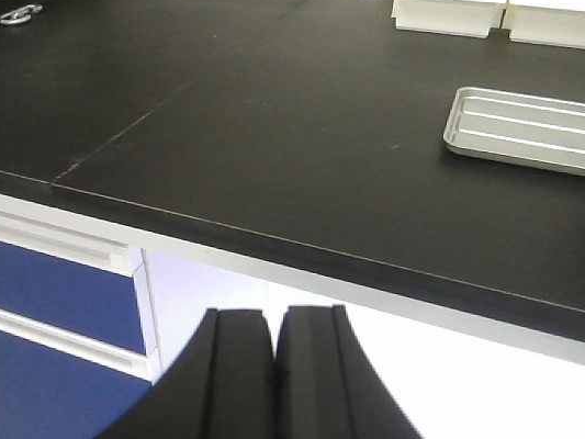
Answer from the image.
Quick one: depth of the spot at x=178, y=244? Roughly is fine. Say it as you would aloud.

four hundred seventeen millimetres

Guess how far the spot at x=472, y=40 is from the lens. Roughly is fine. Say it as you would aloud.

seven hundred fifty millimetres

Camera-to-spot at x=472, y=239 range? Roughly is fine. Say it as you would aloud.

three hundred eighty-one millimetres

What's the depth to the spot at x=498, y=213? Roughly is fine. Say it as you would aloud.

four hundred eight millimetres

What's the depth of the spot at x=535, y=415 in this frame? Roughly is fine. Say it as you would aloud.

eight hundred ninety-four millimetres

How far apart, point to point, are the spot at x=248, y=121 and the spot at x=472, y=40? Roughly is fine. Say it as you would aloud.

three hundred ninety-six millimetres

